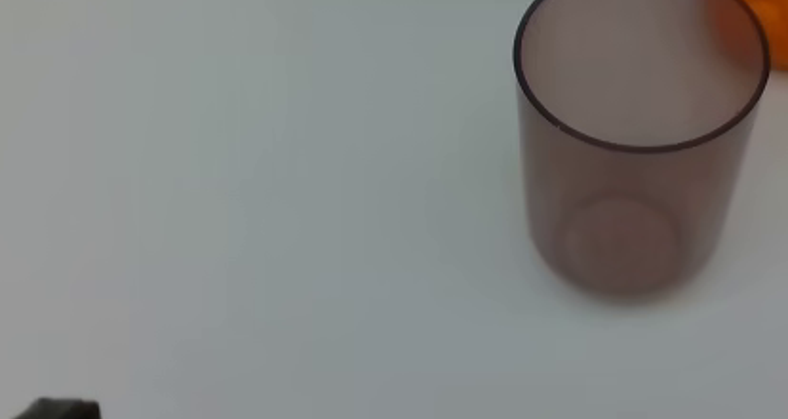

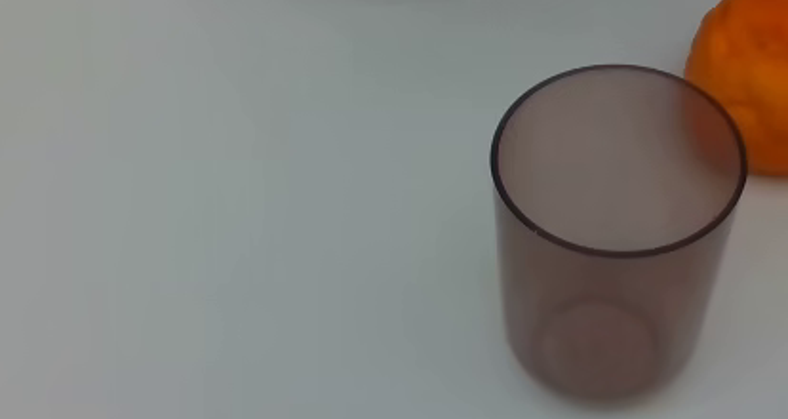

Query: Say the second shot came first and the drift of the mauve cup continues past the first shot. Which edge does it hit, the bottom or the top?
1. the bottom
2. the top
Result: 2.
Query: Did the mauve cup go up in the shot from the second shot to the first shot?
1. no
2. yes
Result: 2.
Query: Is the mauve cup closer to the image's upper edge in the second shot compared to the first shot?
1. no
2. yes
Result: 1.
